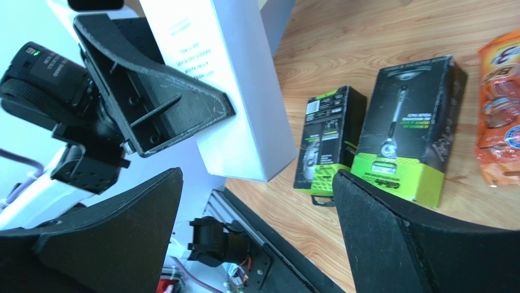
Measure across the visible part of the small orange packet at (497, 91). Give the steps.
Real size ≈ 17.0 cm
Edges: (497, 37), (497, 185)
Size in pixels = 185 - 37 = 148 px
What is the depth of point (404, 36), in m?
0.440
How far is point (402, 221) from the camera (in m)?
0.077
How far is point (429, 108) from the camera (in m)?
0.313
